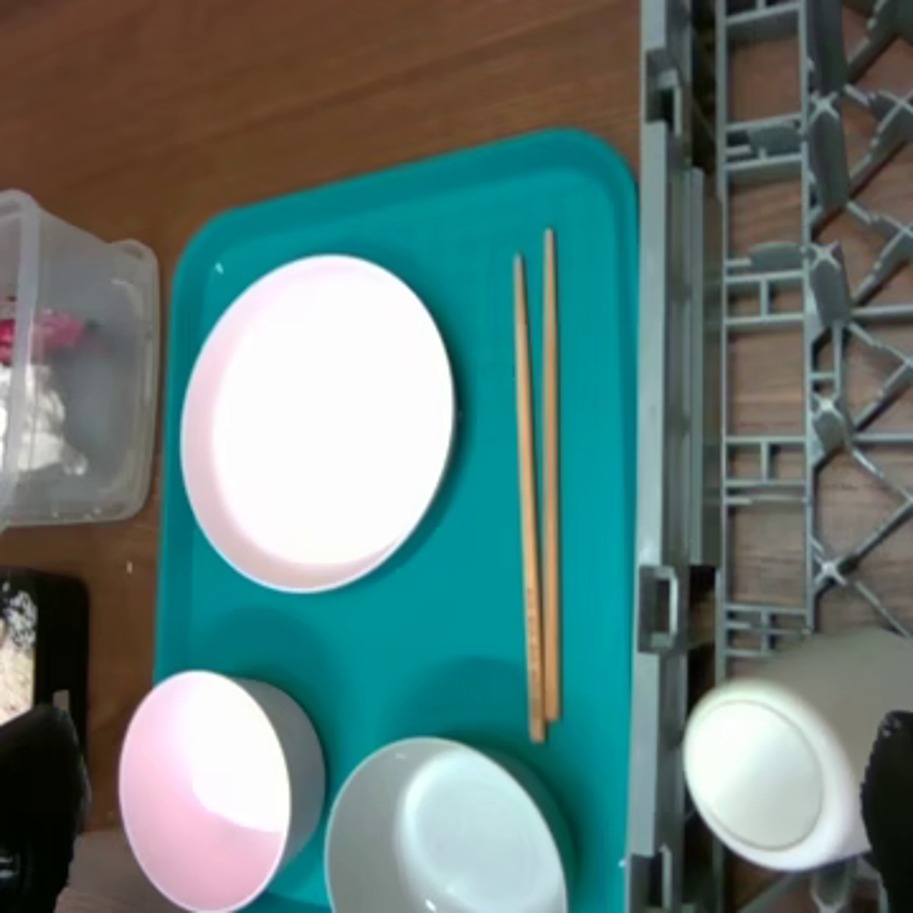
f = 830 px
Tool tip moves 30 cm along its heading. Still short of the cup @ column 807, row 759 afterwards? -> No.
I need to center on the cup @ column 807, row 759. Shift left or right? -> Right.
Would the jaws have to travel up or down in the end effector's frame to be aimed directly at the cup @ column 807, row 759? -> Down.
